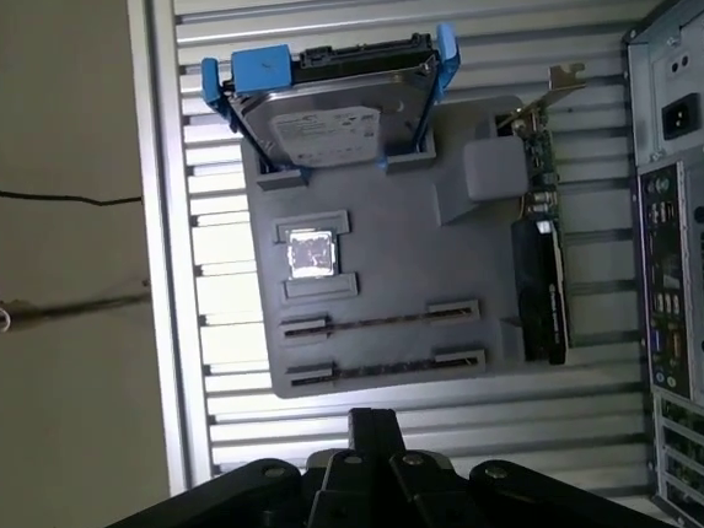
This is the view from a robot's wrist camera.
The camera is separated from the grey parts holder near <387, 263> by 0.370 m.
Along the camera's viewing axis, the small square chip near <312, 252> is 0.360 m out.
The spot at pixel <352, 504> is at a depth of 0.091 m.
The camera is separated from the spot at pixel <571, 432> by 0.374 m.
